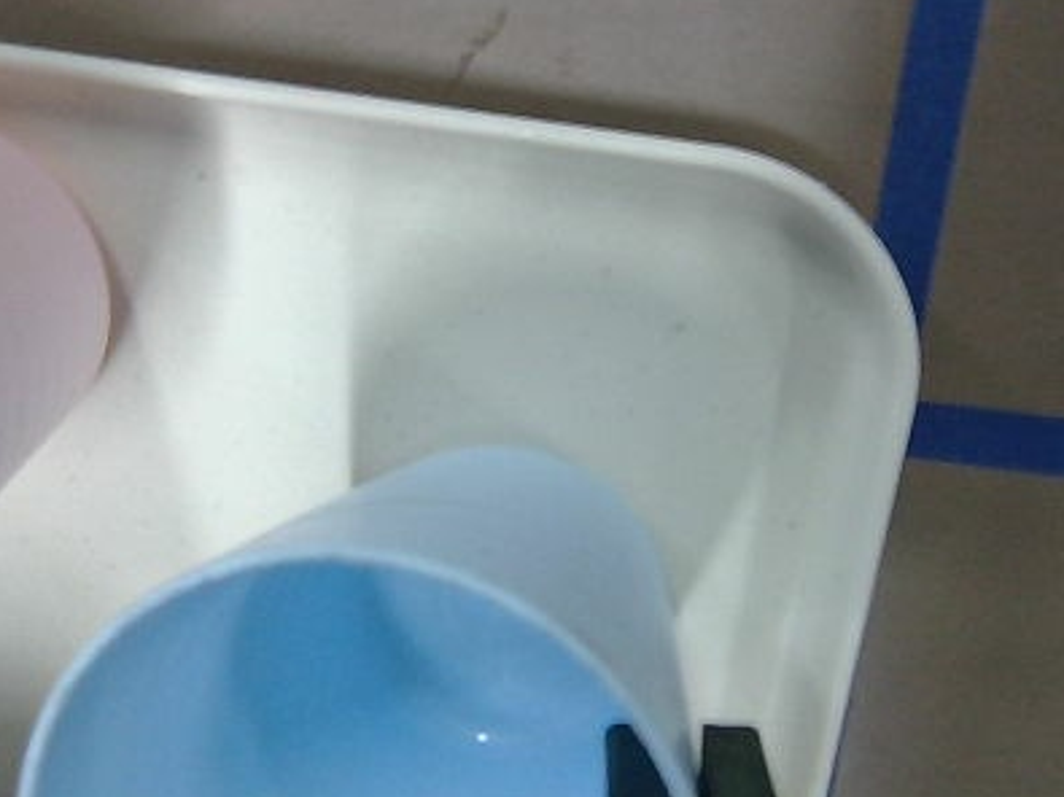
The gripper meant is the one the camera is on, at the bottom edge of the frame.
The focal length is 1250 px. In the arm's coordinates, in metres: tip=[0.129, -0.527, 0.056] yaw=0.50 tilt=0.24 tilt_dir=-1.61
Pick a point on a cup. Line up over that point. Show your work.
Cup: at (359, 712)
Spot straight below the gripper: (708, 588)
Gap right in the image ≈ -0.056 m
Gap up in the image ≈ -0.014 m
Image right, in the arm's axes = (cos(yaw), sin(yaw)) = (cos(0.50), sin(0.50)) = (0.878, 0.479)
Image up, in the arm's axes = (-sin(yaw), cos(yaw)) = (-0.479, 0.878)
Move = gap right × image right + gap up × image up = -0.056 × (0.878, 0.479) + (-0.014) × (-0.479, 0.878) = (-0.042, -0.039) m
Goal = tip + move = (0.129, -0.527) + (-0.042, -0.039) = (0.087, -0.566) m
Distance to move = √((-0.042)² + (-0.039)²) = 0.057 m
Lined up before moving (within 0.02 m)? 0.057 ≥ 0.02, so no
